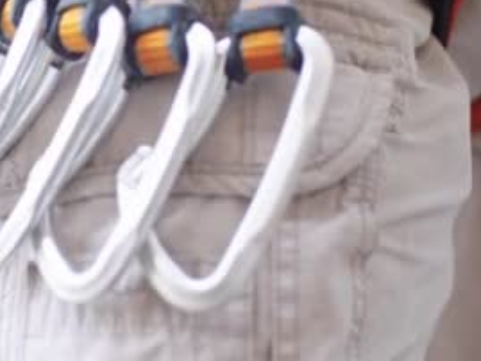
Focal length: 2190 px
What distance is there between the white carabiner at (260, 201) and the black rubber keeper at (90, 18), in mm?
Looks like 79 millimeters.

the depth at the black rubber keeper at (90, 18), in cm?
65 centimeters from the camera.

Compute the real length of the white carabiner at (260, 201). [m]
0.08 meters, roughly.

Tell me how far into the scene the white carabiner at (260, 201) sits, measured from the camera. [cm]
That's 62 centimeters.

